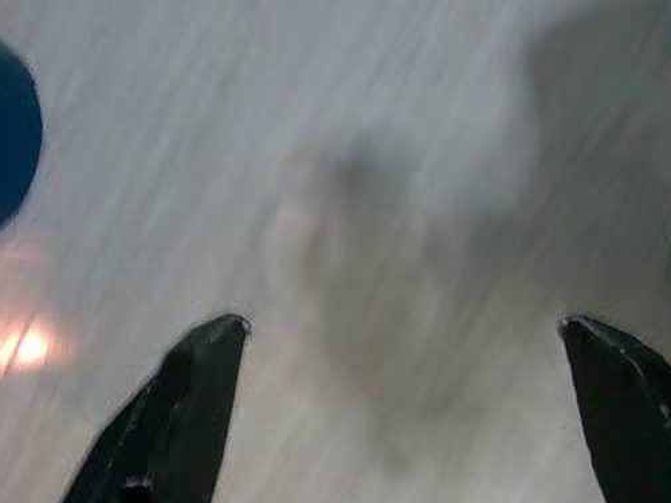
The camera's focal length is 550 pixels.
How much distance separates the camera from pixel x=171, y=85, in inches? 17.4 inches
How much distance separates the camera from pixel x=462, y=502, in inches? 14.4 inches
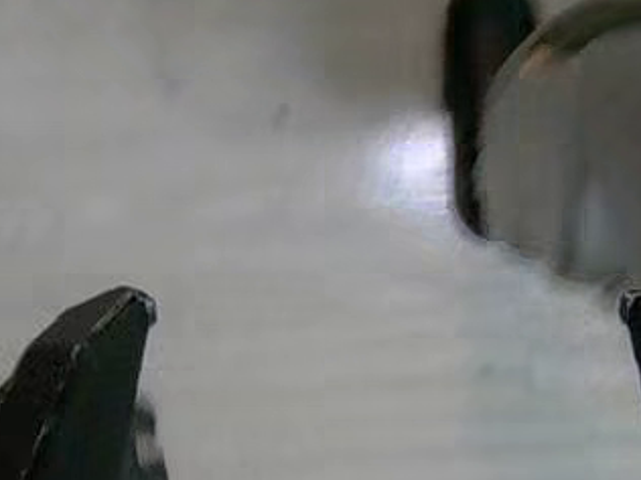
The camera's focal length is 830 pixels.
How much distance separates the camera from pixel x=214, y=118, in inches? 22.0 inches
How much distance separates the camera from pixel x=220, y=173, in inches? 22.5 inches
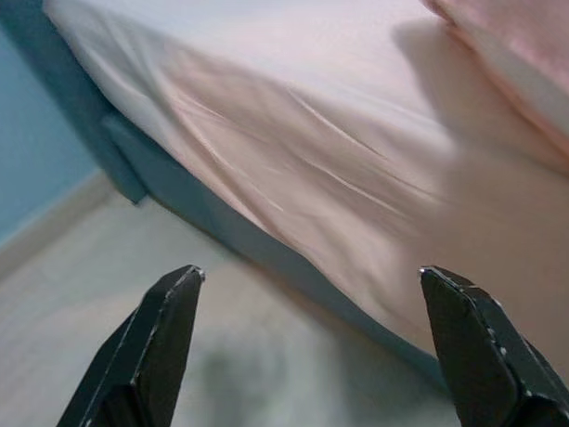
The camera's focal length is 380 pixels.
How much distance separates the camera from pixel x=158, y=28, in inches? 14.0 inches
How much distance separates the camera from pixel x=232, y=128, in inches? 13.9 inches
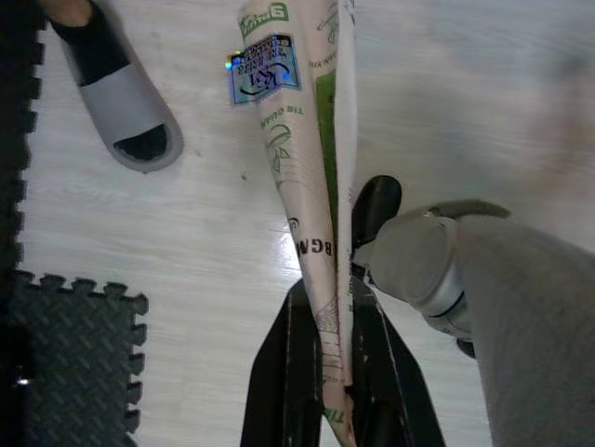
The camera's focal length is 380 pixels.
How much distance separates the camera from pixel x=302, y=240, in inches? 3.1 inches
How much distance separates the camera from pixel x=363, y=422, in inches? 2.7 inches
